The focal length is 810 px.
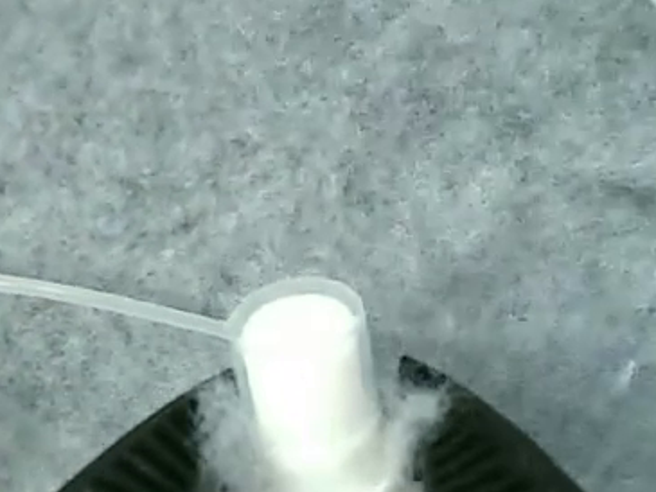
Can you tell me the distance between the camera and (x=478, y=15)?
13.6 cm

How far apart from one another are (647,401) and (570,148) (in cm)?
5.4

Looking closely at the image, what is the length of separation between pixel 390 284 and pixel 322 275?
13 mm

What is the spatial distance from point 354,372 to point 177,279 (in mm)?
52

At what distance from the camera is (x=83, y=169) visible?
145mm

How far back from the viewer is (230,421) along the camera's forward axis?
4.61 inches

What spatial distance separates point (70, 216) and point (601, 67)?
0.096 metres

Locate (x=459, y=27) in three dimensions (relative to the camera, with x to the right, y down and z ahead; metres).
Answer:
(0.022, -0.036, 0.136)

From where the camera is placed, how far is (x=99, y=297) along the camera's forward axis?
15.4 cm

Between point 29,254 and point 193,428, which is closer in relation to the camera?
point 193,428

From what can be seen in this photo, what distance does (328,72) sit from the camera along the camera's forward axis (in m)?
0.139

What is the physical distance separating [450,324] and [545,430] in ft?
0.101

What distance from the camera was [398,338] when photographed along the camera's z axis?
0.155 meters

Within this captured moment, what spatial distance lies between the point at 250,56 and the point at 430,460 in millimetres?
73

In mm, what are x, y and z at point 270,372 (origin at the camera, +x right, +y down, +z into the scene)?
(-8, 17, 111)

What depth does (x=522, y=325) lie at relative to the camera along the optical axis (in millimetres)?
154

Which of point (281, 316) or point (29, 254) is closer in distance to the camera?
point (281, 316)

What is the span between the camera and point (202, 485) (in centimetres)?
10.7

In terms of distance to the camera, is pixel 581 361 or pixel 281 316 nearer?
pixel 281 316

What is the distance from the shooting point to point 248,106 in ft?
0.463

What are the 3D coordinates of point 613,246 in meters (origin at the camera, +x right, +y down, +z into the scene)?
(0.052, 0.000, 0.149)
